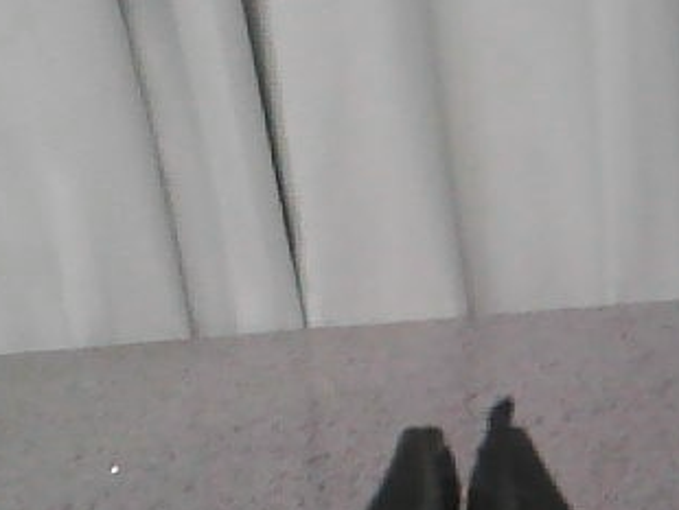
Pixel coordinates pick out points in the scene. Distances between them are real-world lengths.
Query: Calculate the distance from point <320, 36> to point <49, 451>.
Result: 27.6 cm.
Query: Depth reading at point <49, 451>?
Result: 58.1 cm.
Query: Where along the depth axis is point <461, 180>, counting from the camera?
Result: 70.5 cm.
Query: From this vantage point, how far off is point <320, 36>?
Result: 64.9 cm.
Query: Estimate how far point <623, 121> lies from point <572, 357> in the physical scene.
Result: 14.9 cm.
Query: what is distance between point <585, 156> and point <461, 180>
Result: 8.5 cm.
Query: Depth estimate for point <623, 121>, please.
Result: 64.1 cm.
